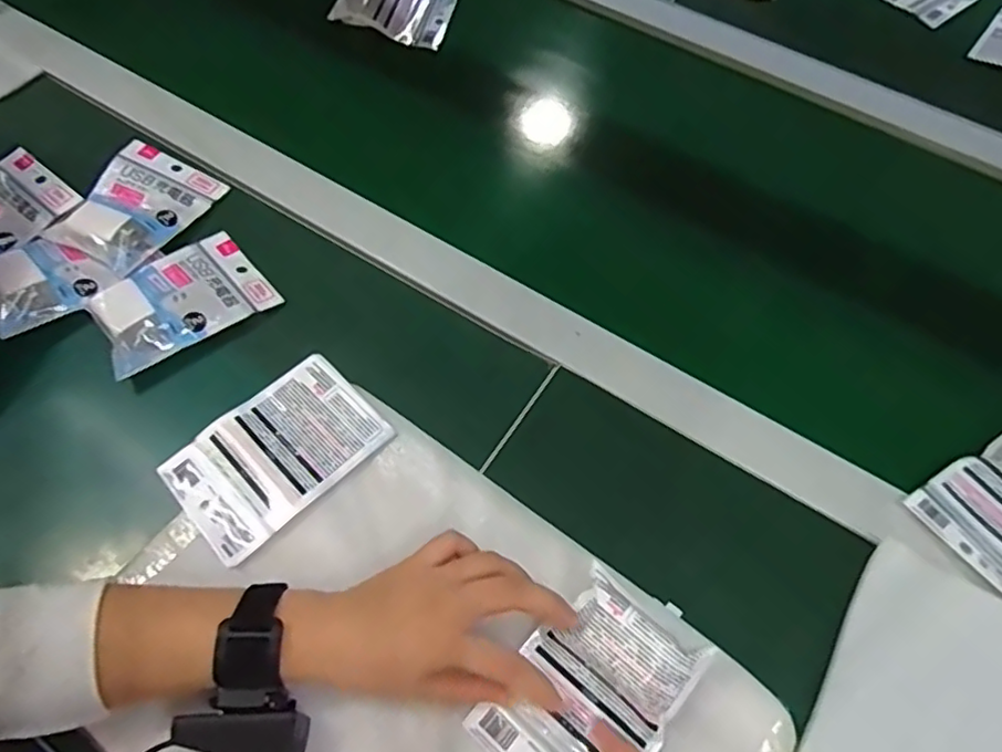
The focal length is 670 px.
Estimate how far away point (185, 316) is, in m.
0.534
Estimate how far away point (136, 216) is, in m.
0.579
